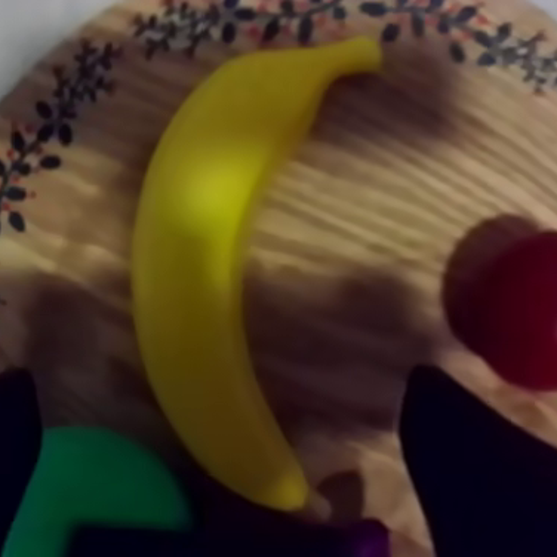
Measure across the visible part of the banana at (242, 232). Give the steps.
Real size ≈ 12.4 cm
Edge pixels: (204, 467), (273, 50)
Apparent size = √((273 − 204)² + (467 − 50)²) = 423 px
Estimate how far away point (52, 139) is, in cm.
17.7
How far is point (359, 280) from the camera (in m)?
0.183
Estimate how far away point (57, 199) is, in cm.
18.0
